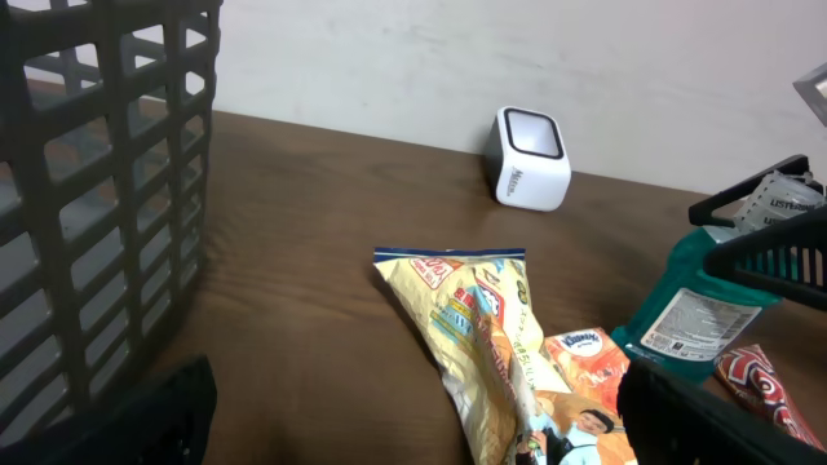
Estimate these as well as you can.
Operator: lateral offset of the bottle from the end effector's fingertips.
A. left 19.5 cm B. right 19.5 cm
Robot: B
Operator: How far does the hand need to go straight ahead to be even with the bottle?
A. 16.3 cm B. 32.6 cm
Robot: A
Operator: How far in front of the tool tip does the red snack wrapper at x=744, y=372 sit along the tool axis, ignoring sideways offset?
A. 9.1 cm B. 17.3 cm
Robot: B
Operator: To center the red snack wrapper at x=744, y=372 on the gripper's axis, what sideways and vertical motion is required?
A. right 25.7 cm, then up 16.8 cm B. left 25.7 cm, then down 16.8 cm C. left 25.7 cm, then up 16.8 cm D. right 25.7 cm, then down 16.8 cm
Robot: D
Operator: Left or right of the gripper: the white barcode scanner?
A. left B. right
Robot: B
